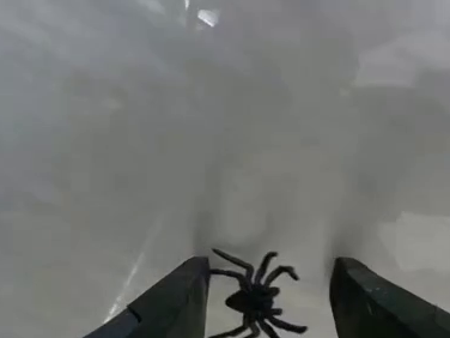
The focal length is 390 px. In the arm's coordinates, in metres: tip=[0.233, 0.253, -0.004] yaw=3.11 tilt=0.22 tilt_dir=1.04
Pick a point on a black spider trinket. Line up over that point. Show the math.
Black spider trinket: pixel (254, 301)
Spot straight below the gripper: (277, 277)
Error right in the picture ≈ -0.006 m
Error up in the picture ≈ -0.008 m
Picture right, in the arm's axes = (cos(yaw), sin(yaw)) = (cos(3.11), sin(3.11)) = (-1.000, 0.032)
Picture up, in the arm's axes = (-sin(yaw), cos(yaw)) = (-0.032, -1.000)
Move = error right × picture right + error up × picture up = -0.006 × (-1.000, 0.032) + (-0.008) × (-0.032, -1.000) = (0.006, 0.008) m
Goal = tip + move = (0.233, 0.253) + (0.006, 0.008) = (0.239, 0.261) m
Distance to move = √(0.006² + 0.008²) = 0.010 m
Lined up to begin with (within 0.02 m)? 0.010 < 0.02, so yes
